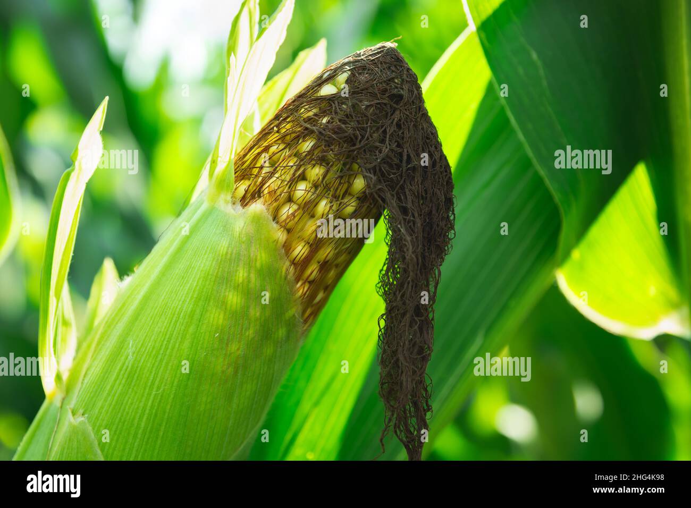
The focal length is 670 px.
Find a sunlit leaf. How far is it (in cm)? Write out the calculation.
Position in the image: (64, 251)
Edge pixels: (47, 396), (107, 98)
Size in pixels = √((107 − 47)² + (396 − 98)²) = 304 px
True size ≈ 9.5 cm
Distance from the camera = focal length × true size / size in pixels = 670 × 9.5 / 304 = 20.9 cm
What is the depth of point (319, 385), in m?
0.267
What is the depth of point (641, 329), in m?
0.260
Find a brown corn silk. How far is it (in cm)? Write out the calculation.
Position in the image: (361, 181)
Edge pixels: (330, 67), (420, 457)
Size in pixels = √((420 − 330)² + (457 − 67)²) = 400 px
True size ≈ 13.1 cm
Distance from the camera = focal length × true size / size in pixels = 670 × 13.1 / 400 = 21.9 cm
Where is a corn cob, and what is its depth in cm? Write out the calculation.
Position in the image: (275, 261)
Edge pixels: (16, 457), (427, 119)
Size in pixels = √((427 − 16)² + (457 − 119)²) = 532 px
True size ≈ 17.1 cm
Distance from the camera = focal length × true size / size in pixels = 670 × 17.1 / 532 = 21.5 cm
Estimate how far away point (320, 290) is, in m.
0.228
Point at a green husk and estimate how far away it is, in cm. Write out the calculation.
Position in the image: (173, 337)
Edge pixels: (83, 459), (274, 227)
Size in pixels = √((274 − 83)² + (459 − 227)²) = 301 px
True size ≈ 9.5 cm
Distance from the camera = focal length × true size / size in pixels = 670 × 9.5 / 301 = 21.1 cm
